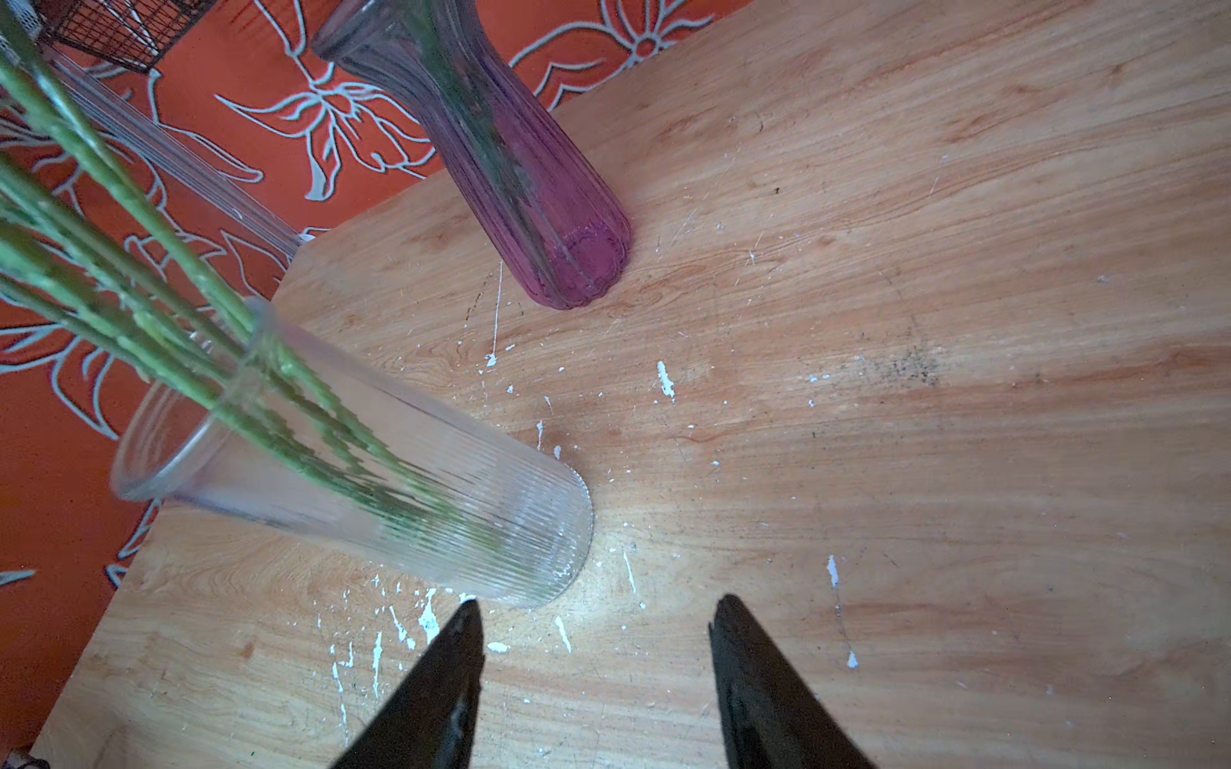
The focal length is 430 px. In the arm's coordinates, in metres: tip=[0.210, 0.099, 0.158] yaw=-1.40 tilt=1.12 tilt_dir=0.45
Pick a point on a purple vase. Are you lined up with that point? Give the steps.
Purple vase: pixel (417, 46)
Where the gripper would land if lowered straight down: (750, 644)
Error right in the image ≈ -0.074 m
Error up in the image ≈ 0.239 m
Image right, in the arm's axes = (cos(yaw), sin(yaw)) = (cos(-1.40), sin(-1.40)) = (0.170, -0.985)
Image up, in the arm's axes = (-sin(yaw), cos(yaw)) = (0.985, 0.170)
Move = error right × image right + error up × image up = -0.074 × (0.170, -0.985) + 0.239 × (0.985, 0.170) = (0.223, 0.114) m
Goal = tip + move = (0.210, 0.099) + (0.223, 0.114) = (0.433, 0.213) m
Distance to move = √(0.223² + 0.114²) = 0.250 m
Lined up (within 0.02 m)? 0.250 ≥ 0.02, so no
